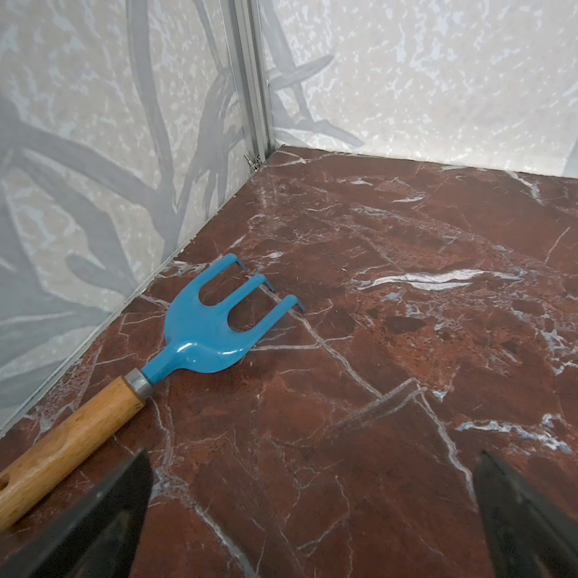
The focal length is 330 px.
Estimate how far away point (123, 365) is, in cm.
22.2
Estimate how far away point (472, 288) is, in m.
0.248
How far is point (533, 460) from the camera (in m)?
0.166
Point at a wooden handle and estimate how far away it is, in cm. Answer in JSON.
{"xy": [7, 496], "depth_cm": 15.4}
